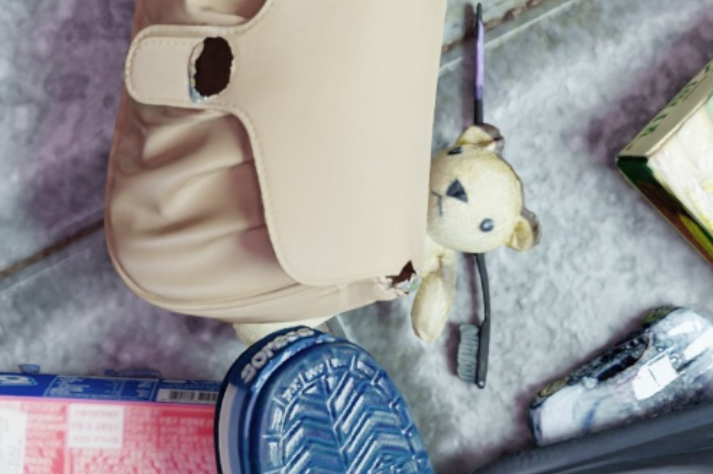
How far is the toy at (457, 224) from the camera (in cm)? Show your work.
Endpoints: (246, 343), (497, 129)
Actual size ≈ 15.4 cm
Apparent size = √((497 - 246)² + (343 - 129)²) = 330 px
Focal length ≈ 1330 px
Depth = focal length · actual size / apparent size = 1330 · 15.4 / 330 = 62.1 cm
